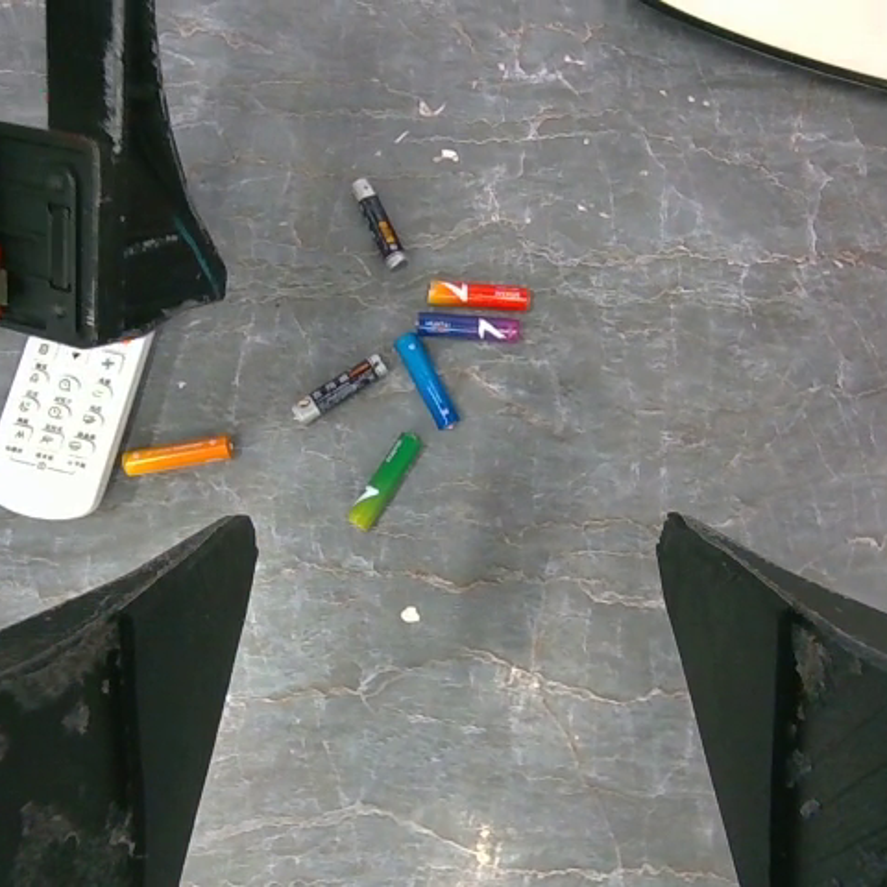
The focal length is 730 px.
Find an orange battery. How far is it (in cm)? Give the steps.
Location: (202, 451)
Edge pixels: (122, 465), (231, 446)
Span in the image = sqrt((231 - 122)**2 + (465 - 446)**2) = 111 px
True span ~ 4.4 cm
Distance from the camera = focal length * true span / span in the image = 730 * 4.4 / 111 = 28.9 cm
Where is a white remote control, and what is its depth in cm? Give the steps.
Location: (58, 435)
Edge pixels: (7, 399), (121, 435)
Span in the image = sqrt((121 - 7)**2 + (435 - 399)**2) = 120 px
True span ~ 4.8 cm
Distance from the camera = focal length * true span / span in the image = 730 * 4.8 / 120 = 29.2 cm
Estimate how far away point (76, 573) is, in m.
0.291
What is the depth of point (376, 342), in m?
0.311
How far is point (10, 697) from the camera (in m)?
0.070
